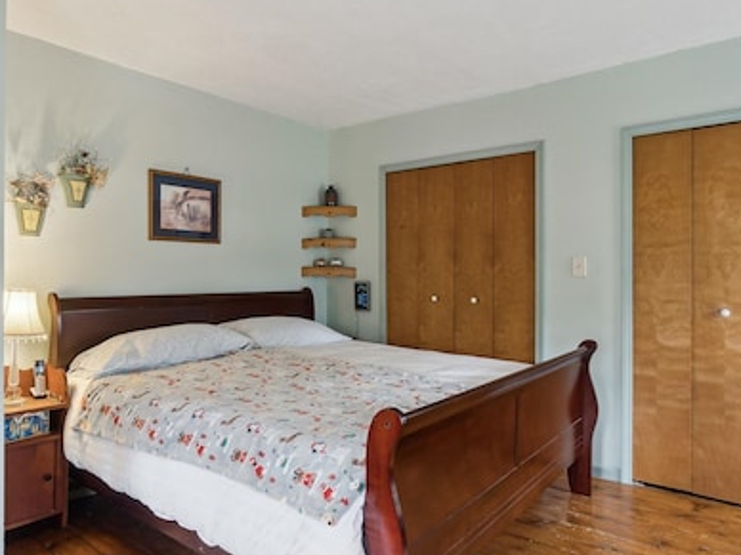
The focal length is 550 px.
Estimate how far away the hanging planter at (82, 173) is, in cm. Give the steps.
Edges: (82, 147), (82, 208)
Physical size: about 34.7 cm
Apparent size = 208 - 147 = 61 px
Depth = focal length * physical size / apparent size = 550 * 34.7 / 61 = 312.9 cm
